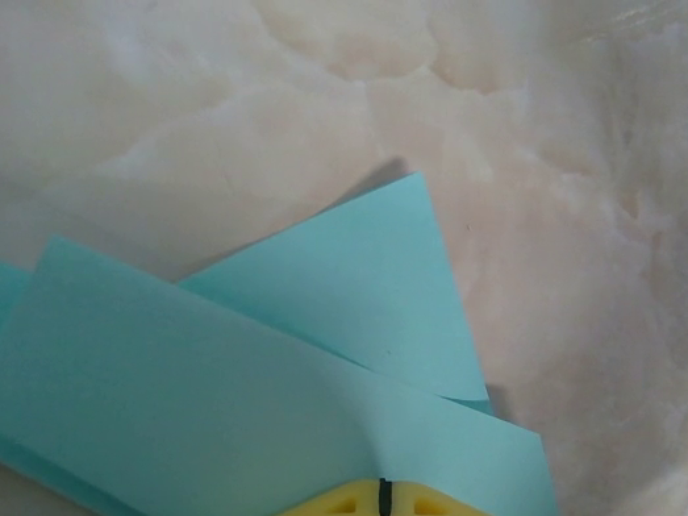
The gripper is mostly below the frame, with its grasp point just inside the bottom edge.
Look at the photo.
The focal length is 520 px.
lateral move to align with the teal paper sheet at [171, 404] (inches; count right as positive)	-1
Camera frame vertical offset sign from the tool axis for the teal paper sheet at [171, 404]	up
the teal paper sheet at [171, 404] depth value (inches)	3
